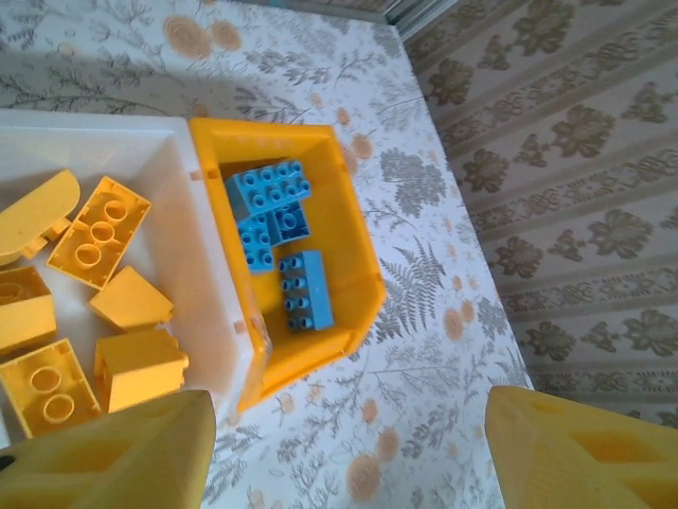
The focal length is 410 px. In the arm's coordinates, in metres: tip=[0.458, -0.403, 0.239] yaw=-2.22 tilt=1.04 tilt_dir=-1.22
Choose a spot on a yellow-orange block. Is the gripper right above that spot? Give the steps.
Yellow-orange block: at (140, 366)
Spot straight below the gripper: (104, 412)
Error right in the picture ≈ 0.003 m
Error up in the picture ≈ 0.022 m
Picture right, in the arm's axes = (cos(yaw), sin(yaw)) = (cos(-2.22), sin(-2.22)) = (-0.605, -0.797)
Picture up, in the arm's axes = (-sin(yaw), cos(yaw)) = (0.797, -0.605)
Move = error right × picture right + error up × picture up = 0.003 × (-0.605, -0.797) + 0.022 × (0.797, -0.605) = (0.016, -0.016) m
Target = tip + move = (0.458, -0.403) + (0.016, -0.016) = (0.474, -0.419) m
Distance to move = √(0.016² + (-0.016)²) = 0.023 m
Lined up (within 0.02 m)? 0.023 ≥ 0.02, so no
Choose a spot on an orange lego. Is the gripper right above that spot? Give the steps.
Orange lego: at (88, 253)
Spot straight below the gripper: (104, 412)
Error right in the picture ≈ -0.029 m
Error up in the picture ≈ 0.086 m
Picture right, in the arm's axes = (cos(yaw), sin(yaw)) = (cos(-2.22), sin(-2.22)) = (-0.605, -0.797)
Picture up, in the arm's axes = (-sin(yaw), cos(yaw)) = (0.797, -0.605)
Move = error right × picture right + error up × picture up = -0.029 × (-0.605, -0.797) + 0.086 × (0.797, -0.605) = (0.086, -0.029) m
Target = tip + move = (0.458, -0.403) + (0.086, -0.029) = (0.544, -0.432) m
Distance to move = √(0.086² + (-0.029)²) = 0.091 m
Lined up (within 0.02 m)? 0.091 ≥ 0.02, so no
